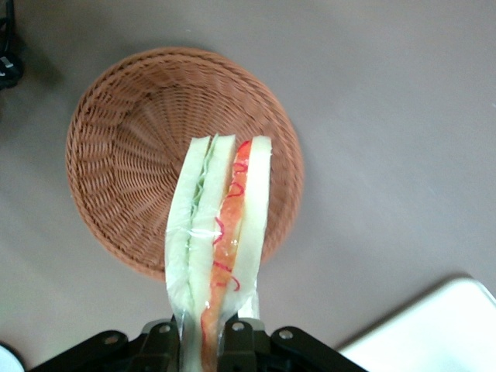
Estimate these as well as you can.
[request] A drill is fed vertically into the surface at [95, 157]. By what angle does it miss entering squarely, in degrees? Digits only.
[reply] 60
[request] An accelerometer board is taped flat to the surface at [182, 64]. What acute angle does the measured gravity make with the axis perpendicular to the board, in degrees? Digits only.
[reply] 60
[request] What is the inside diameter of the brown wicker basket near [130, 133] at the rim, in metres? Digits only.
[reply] 0.27
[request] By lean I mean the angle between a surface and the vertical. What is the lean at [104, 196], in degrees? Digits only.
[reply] 33
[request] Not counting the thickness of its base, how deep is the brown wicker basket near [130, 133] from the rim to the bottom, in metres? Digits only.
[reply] 0.05
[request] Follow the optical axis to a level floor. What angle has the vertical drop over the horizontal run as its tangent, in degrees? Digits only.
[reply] 74
